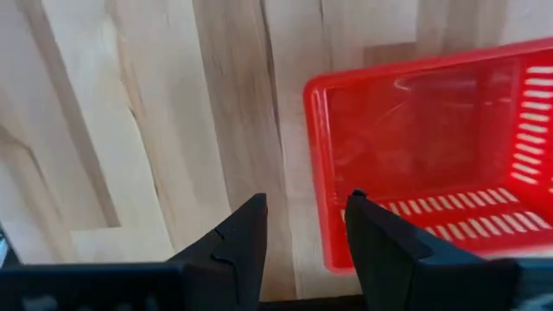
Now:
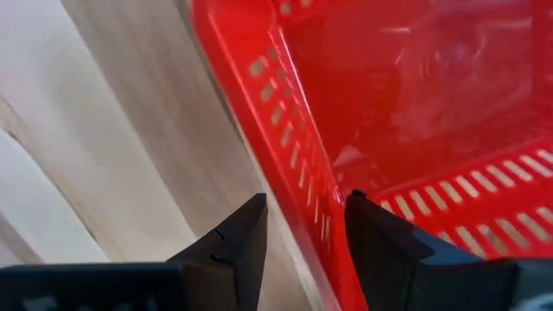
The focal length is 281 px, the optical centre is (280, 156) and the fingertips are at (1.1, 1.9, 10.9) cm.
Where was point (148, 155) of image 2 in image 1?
[217, 145]
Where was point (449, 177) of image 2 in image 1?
[416, 198]
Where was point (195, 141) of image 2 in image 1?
[251, 141]
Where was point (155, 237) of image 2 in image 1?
[202, 204]
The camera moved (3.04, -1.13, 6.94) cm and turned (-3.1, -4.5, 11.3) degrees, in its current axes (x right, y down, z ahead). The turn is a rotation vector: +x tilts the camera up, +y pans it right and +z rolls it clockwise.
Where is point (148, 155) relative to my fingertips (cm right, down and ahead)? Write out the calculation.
In image 1: (217, 145)
Lens distortion: small
Without the rotation = (217, 145) rotated by (3.1, 4.5, -11.3) degrees = (237, 140)
Parallax in x = 237 - 148 = 89 px
Pixels from centre = 237 - 280 = -43 px
Depth = (focal length × move right - pixels from centre × move ahead) / parallax = (281 × 3.04 - (-43) × 6.94) / 89 = (854.24 - (-298.42)) / 89 = 1152.66 / 89 = 13.0 cm
Right of the camera = (x - centre x) × depth / focal length = (148 - 280) × 13.0 / 281 = -6.1 cm
Down from the camera = (y - centre y) × depth / focal length = (155 - 156) × 13.0 / 281 = 0.0 cm
From the fingertips = (right, down, depth) - fingertips = (-6.1, 0.0, 13.0) - (1.1, 1.9, 10.9) = (-7.2, -1.9, 2.1) cm
Between the fingers? no
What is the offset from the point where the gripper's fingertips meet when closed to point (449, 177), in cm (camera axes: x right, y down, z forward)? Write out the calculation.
In image 1: (416, 198)
Lens distortion: small
Without the rotation = (416, 198) rotated by (3.1, 4.5, -11.3) degrees = (448, 153)
Parallax in y = 153 - 177 = -24 px
Pixels from centre = 153 - 156 = -3 px
Depth = (focal length × move down - pixels from centre × move ahead) / parallax = (281 × (-1.13) - (-3) × 6.94) / (-24) = (-317.53 - (-20.82)) / (-24) = -296.71 / (-24) = 12.4 cm
Right of the camera = (x - centre x) × depth / focal length = (449 - 280) × 12.4 / 281 = 7.5 cm
Down from the camera = (y - centre y) × depth / focal length = (177 - 156) × 12.4 / 281 = 0.9 cm
From the fingertips = (right, down, depth) - fingertips = (7.5, 0.9, 12.4) - (1.1, 1.9, 10.9) = (6.4, -1.0, 1.5) cm
Between the fingers? no
